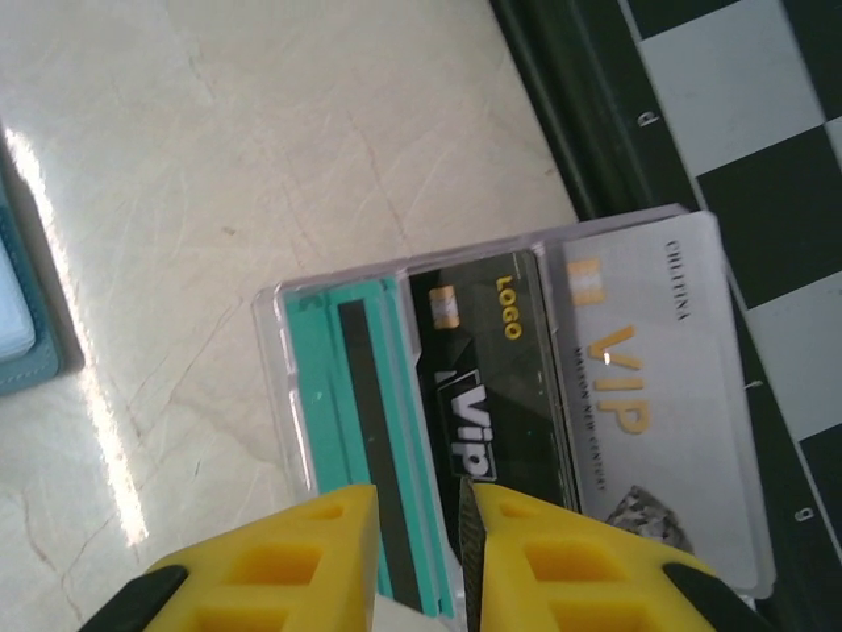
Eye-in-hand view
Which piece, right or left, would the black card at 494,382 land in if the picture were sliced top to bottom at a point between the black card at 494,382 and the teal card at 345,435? right
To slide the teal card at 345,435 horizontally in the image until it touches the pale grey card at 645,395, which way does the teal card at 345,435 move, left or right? right
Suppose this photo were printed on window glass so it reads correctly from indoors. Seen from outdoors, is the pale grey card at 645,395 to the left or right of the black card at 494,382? left
